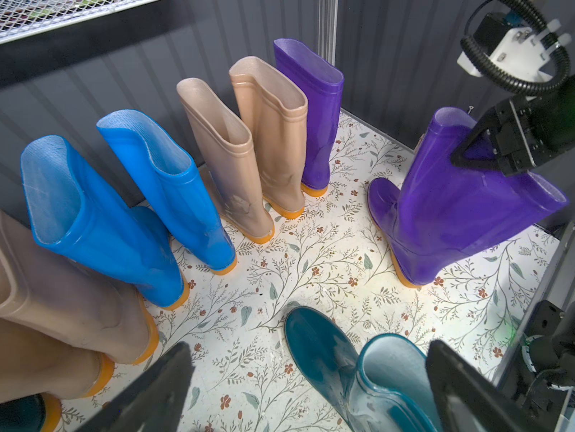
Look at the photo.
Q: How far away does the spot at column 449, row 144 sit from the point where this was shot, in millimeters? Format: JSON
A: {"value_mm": 294}
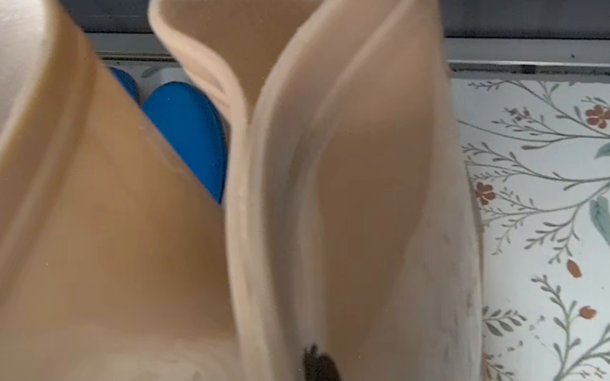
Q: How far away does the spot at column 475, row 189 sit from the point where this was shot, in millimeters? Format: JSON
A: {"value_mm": 339}
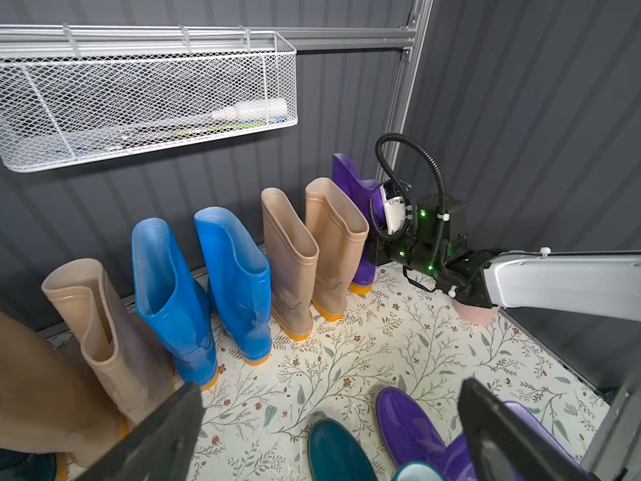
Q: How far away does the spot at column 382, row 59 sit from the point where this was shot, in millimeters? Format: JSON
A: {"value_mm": 659}
